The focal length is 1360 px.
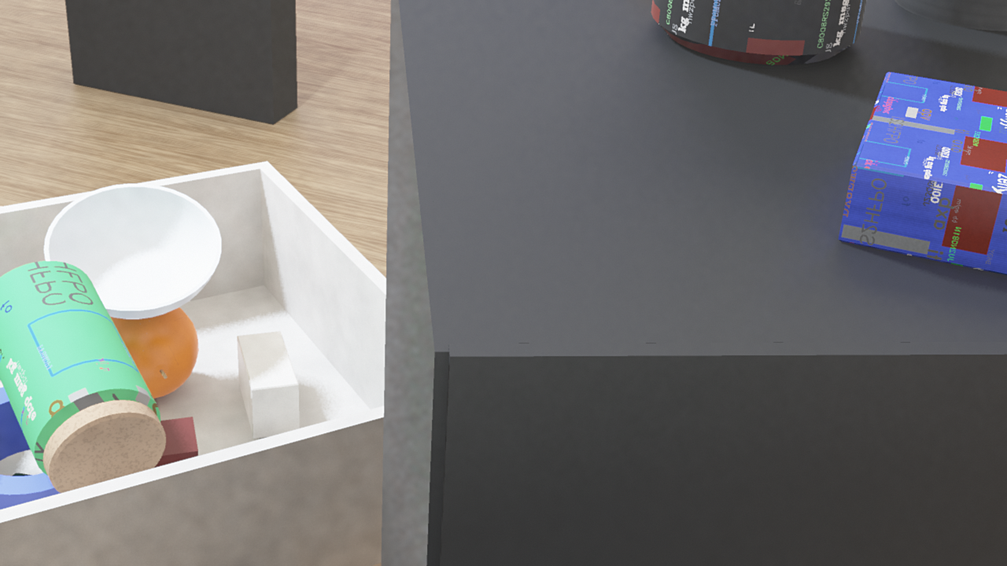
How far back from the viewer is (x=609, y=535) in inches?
14.07

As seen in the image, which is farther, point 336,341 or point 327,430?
point 336,341

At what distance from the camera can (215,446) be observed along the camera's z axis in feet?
3.370

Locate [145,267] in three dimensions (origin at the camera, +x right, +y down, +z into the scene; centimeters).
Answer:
(-27.9, -1.2, 106.5)

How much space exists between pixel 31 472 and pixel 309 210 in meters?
0.302

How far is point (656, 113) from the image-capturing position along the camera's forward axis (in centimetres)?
47.3

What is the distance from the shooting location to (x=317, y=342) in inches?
45.50

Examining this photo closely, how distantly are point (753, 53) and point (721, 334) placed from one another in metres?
0.205

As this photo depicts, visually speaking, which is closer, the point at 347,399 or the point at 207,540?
the point at 207,540

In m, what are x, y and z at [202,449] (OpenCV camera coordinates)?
(-0.226, 0.125, 1.024)

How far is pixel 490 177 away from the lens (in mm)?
419

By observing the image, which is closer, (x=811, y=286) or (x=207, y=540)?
(x=811, y=286)

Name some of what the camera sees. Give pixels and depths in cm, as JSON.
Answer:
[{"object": "bowl", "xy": [138, 247], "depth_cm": 107.7}]

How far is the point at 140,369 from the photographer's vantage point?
1034mm

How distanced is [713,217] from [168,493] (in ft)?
1.654

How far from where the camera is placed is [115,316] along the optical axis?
3.285ft

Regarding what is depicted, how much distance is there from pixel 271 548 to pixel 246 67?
3152mm

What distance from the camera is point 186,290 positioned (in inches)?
41.29
